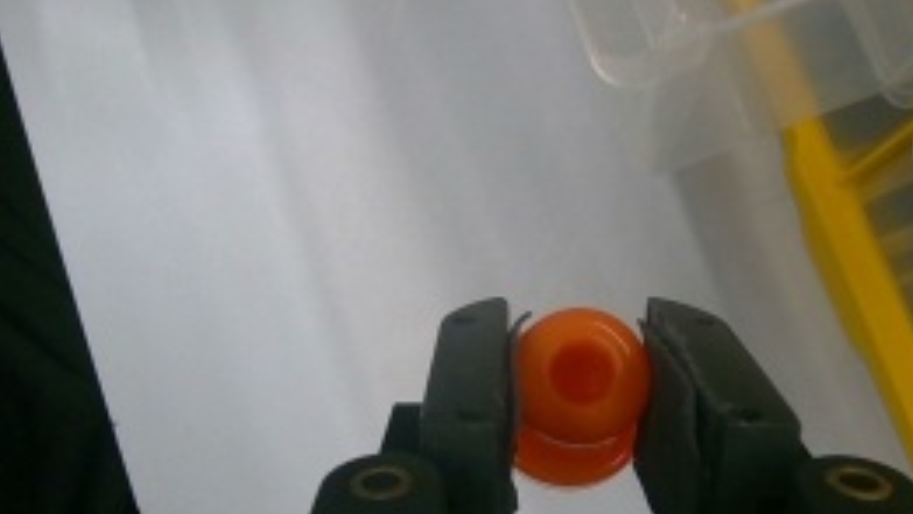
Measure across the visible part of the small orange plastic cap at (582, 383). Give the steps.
True size ~ 2.4 cm
Edge pixels: (582, 309), (582, 484)
Size in the image = 484 - 309 = 175 px
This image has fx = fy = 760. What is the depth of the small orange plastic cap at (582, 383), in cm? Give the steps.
Distance from the camera = focal length * true size / size in the image = 760 * 2.4 / 175 = 10.4 cm
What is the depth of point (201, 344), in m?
0.309
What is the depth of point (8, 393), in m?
0.367
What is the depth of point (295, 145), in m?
0.316
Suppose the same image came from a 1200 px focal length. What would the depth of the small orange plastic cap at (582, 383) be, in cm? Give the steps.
Distance from the camera = focal length * true size / size in the image = 1200 * 2.4 / 175 = 16.5 cm
